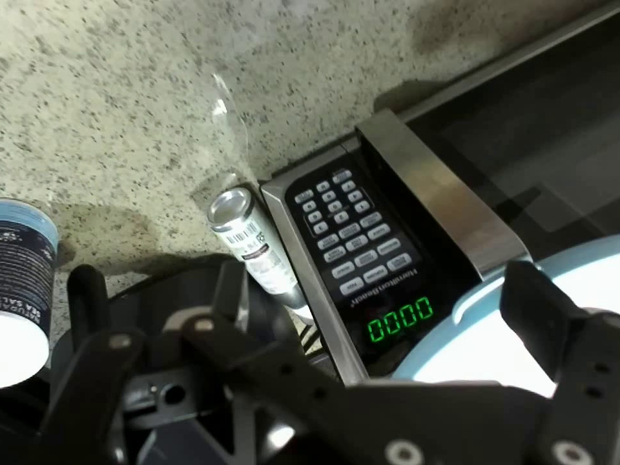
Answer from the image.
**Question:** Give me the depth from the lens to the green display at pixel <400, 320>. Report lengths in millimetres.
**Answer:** 309

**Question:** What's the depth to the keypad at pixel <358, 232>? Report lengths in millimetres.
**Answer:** 370

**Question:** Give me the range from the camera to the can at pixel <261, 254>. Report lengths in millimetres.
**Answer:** 478

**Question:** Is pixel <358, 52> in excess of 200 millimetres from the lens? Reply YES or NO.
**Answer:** YES

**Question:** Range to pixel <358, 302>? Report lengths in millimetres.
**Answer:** 328

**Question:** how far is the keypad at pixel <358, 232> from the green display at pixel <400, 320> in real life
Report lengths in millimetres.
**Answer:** 85

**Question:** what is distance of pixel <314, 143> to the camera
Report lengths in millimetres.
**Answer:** 478

